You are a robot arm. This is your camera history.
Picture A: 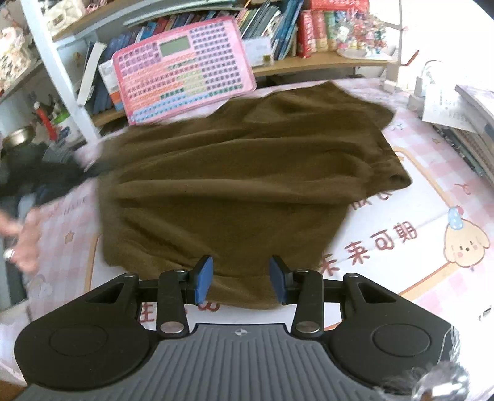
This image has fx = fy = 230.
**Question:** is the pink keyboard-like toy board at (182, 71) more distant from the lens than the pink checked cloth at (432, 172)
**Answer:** yes

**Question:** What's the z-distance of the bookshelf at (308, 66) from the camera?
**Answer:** 49.5 centimeters

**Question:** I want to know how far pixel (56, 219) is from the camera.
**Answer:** 34.3 centimeters

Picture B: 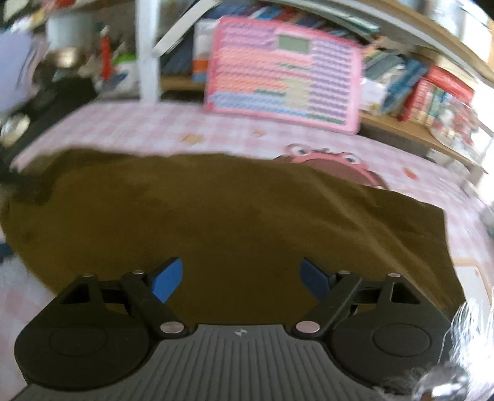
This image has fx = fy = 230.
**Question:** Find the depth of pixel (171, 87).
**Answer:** 44.8 centimeters

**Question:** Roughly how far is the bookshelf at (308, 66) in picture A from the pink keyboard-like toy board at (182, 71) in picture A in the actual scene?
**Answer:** 31.6 centimeters

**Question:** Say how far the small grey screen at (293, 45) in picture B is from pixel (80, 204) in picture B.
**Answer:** 44.3 centimeters

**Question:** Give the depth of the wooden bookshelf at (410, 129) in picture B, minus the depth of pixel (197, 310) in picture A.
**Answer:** 23.4 centimeters

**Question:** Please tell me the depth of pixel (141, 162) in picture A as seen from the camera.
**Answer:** 32.2 centimeters

